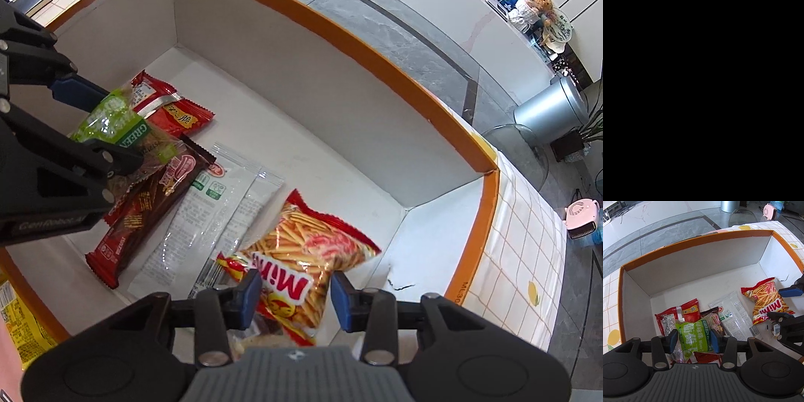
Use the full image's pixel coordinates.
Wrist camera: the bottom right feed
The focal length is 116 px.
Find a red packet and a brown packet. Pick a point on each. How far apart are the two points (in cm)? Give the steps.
Red packet: pixel (688, 312), depth ≈ 21.1 cm
Brown packet: pixel (715, 323), depth ≈ 19.7 cm
Gap across the image ≈ 5.1 cm
Depth gap = 21.1 - 19.7 = 1.4 cm
Distance = sqrt(gap across the image^2 + depth gap^2) = sqrt(5.1^2 + 1.4^2) = 5.3 cm
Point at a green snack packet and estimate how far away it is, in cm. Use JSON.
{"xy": [693, 336], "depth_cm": 13.6}
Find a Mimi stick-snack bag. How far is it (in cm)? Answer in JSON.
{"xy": [768, 301], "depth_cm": 17.2}
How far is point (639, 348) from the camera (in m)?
0.08
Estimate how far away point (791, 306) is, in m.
0.18
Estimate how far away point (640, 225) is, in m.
1.02
